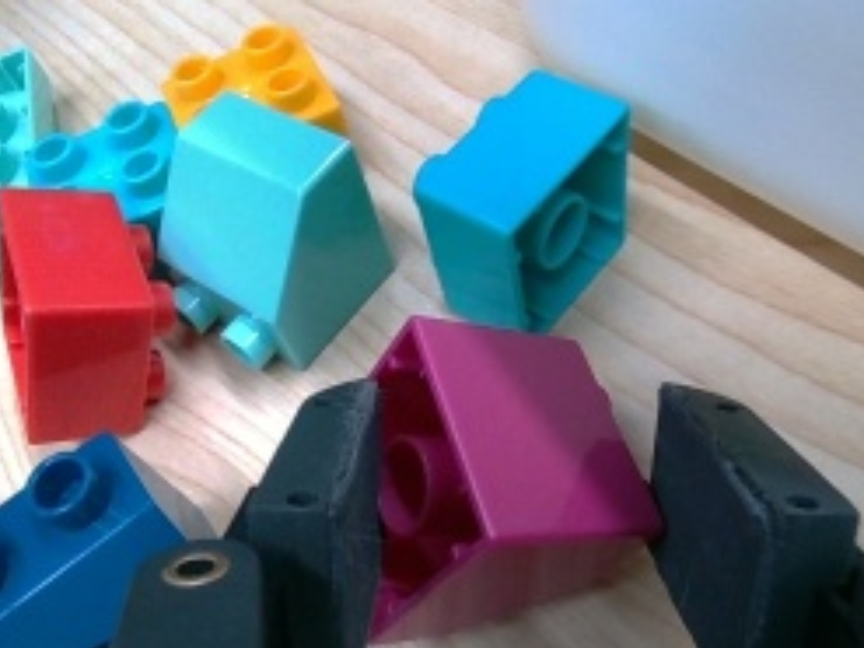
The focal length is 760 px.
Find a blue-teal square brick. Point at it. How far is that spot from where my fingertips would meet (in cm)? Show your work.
Where the fingertips would meet: at (516, 464), depth ≈ 11.2 cm
Blue-teal square brick: at (522, 194), depth ≈ 11.2 cm
Forward = object depth - fingertip depth = 11.2 - 11.2 = 0.0 cm
Right of the fingertips ≈ 0.1 cm
Down from the fingertips ≈ -4.0 cm
Straight-line distance = sqrt(forward^2 + right^2 + down^2) = sqrt(0.0^2 + 0.1^2 + (-4.0)^2) = 4.0 cm
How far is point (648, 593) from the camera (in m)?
0.107
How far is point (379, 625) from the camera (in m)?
0.089
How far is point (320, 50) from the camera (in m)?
0.189
